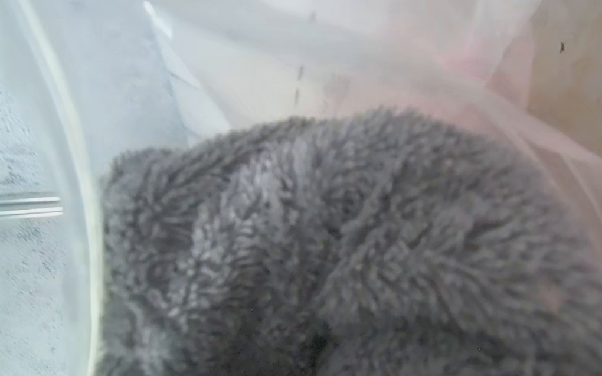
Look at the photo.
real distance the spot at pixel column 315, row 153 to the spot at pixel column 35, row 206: 867 mm
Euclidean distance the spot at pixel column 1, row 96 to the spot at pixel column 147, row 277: 632 mm
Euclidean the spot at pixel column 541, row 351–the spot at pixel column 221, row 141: 63 mm
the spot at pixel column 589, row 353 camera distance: 55 mm
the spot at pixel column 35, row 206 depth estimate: 814 mm
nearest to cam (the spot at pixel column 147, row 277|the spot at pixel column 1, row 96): the spot at pixel column 147, row 277
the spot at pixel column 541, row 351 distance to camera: 57 mm
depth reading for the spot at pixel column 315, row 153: 66 mm
